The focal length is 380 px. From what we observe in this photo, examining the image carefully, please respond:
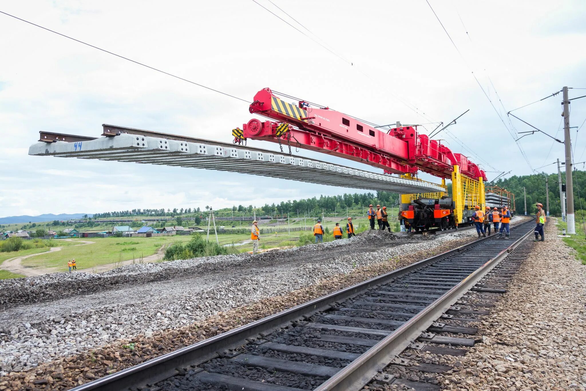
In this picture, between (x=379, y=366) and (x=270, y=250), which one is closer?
(x=379, y=366)

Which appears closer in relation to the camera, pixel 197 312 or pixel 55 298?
pixel 197 312

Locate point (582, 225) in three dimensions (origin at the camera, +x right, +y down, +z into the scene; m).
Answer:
(23.41, 2.38, 30.95)

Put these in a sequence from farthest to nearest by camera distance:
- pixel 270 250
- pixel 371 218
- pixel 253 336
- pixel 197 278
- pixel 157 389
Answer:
1. pixel 371 218
2. pixel 270 250
3. pixel 197 278
4. pixel 253 336
5. pixel 157 389

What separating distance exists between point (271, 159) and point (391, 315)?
6.03m

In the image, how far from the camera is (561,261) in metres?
10.3

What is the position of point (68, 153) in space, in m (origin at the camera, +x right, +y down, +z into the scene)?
(-4.39, -0.82, 7.48)

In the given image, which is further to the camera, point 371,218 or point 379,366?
point 371,218

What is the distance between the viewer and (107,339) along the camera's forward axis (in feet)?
15.2

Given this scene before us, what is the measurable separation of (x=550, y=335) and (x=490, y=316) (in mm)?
793

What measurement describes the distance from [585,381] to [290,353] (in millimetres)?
2569

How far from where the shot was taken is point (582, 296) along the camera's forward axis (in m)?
6.29

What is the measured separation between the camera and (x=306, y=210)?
46906 mm

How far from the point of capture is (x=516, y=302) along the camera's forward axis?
19.2 feet

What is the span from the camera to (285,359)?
371cm

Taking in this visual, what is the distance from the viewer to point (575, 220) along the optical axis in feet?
149

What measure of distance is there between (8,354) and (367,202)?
6089cm

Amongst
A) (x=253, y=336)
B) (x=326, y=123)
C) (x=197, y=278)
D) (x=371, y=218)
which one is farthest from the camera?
(x=371, y=218)

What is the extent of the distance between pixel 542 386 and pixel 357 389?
1.53 metres

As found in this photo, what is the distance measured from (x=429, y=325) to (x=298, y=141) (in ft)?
25.1

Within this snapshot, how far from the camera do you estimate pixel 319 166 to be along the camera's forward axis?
39.1 ft

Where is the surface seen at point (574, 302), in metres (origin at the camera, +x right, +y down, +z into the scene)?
(4.33, 1.65, 5.89)

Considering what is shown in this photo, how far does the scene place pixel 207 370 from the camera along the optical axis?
355 centimetres
